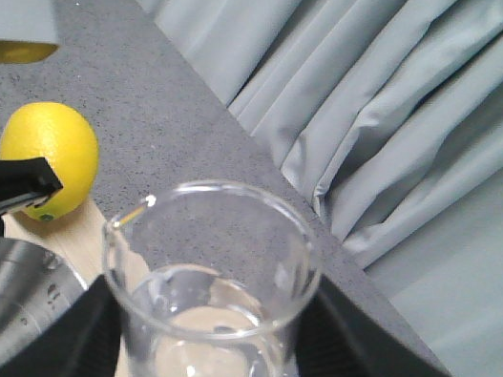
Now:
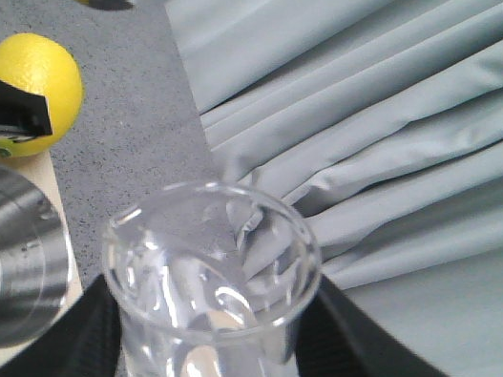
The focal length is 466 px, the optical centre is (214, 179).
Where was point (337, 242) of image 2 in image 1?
[409, 172]
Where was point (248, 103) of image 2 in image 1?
[267, 76]
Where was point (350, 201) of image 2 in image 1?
[407, 125]
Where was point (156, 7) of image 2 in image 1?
[147, 27]
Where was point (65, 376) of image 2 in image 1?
on the gripper
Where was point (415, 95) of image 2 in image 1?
out of view
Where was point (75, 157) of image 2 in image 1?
[120, 194]
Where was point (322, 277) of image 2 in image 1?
on the gripper
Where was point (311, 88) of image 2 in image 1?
[320, 33]
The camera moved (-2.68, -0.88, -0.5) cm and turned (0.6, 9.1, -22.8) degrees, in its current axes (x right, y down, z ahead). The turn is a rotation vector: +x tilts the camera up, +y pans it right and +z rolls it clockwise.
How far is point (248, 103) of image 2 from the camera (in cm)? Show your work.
In image 1: (267, 76)
Lens distortion: small
Without the rotation = (267, 76) rotated by (-0.6, -9.1, 22.8) degrees = (229, 96)
Shift in x = 229 - 248 = -19 px
Pixels from centre = 229 - 214 = 15 px
Depth = (focal length × move right - pixels from centre × move ahead) / shift = (466 × (-2.68) - 15 × (-0.5)) / (-19) = (-1248.88 - (-7.5)) / (-19) = -1241.38 / (-19) = 65.3 cm
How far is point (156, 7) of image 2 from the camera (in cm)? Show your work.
In image 1: (147, 27)
Lens distortion: small
Without the rotation = (147, 27) rotated by (-0.6, -9.1, 22.8) degrees = (137, -1)
Shift in x = 137 - 156 = -19 px
Pixels from centre = 137 - 214 = -77 px
Depth = (focal length × move right - pixels from centre × move ahead) / shift = (466 × (-2.68) - (-77) × (-0.5)) / (-19) = (-1248.88 - 38.5) / (-19) = -1287.38 / (-19) = 67.8 cm
